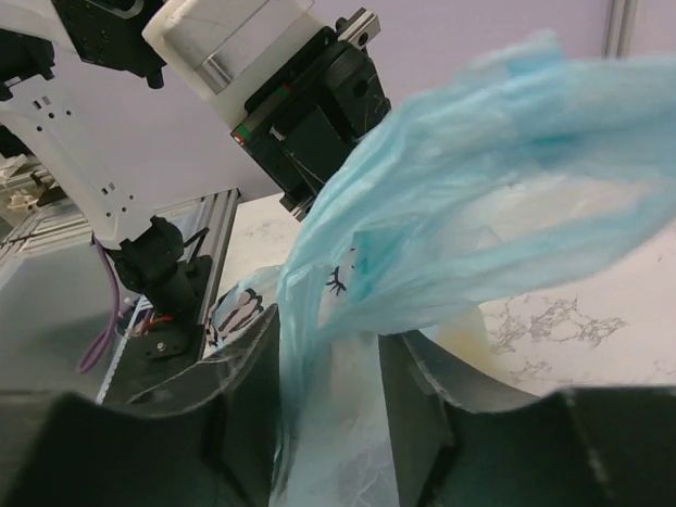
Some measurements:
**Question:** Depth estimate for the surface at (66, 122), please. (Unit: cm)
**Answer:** Estimated at 44.3cm.

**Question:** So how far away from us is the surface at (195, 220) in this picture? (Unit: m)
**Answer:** Looks like 0.814m.

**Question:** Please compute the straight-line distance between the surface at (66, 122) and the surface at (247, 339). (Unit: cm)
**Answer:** roughly 45.4cm

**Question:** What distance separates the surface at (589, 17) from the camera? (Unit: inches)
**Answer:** Around 27.4in.

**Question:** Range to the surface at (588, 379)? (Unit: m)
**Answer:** About 0.398m from the camera.

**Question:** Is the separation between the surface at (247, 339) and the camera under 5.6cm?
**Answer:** Nope

